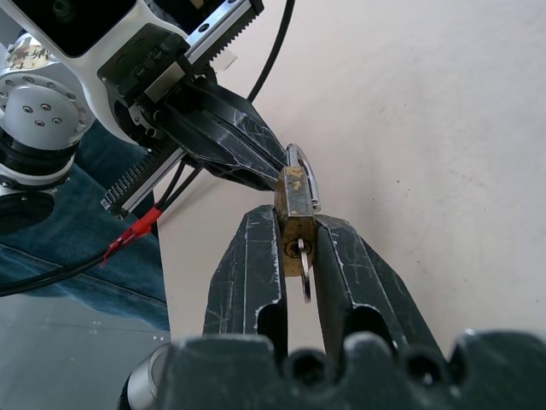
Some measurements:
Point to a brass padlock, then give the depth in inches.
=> [294, 223], 3.4 inches
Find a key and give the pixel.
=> [299, 248]
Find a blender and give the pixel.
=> I don't see any blender in this image.
